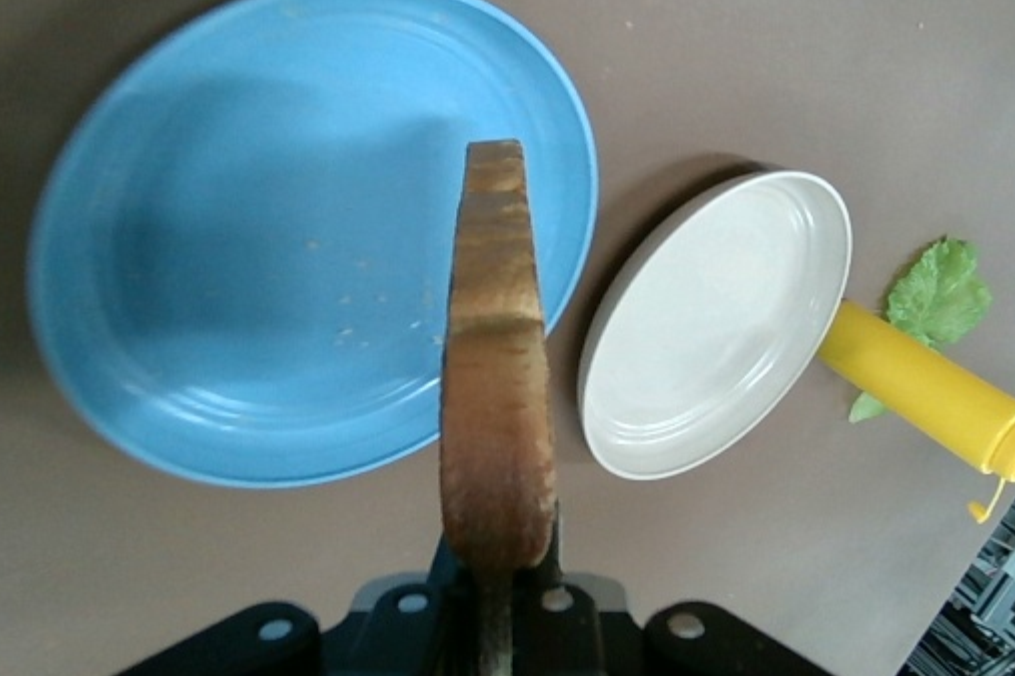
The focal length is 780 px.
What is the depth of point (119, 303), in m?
0.248
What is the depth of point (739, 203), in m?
0.415
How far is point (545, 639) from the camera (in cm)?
10.7
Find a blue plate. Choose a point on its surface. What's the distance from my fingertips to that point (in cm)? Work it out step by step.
Where the fingertips would meet: at (502, 541), depth ≈ 16.4 cm
Blue plate: at (247, 243), depth ≈ 26.5 cm
Ahead = object depth - fingertip depth = 26.5 - 16.4 = 10.1 cm
Right of the fingertips ≈ -9.4 cm
Down from the fingertips ≈ -6.4 cm
Total distance = √(ahead² + right² + down²) = √(10.1² + (-9.4)² + (-6.4)²) = 15.2 cm
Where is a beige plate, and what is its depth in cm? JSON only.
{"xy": [715, 327], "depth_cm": 46.7}
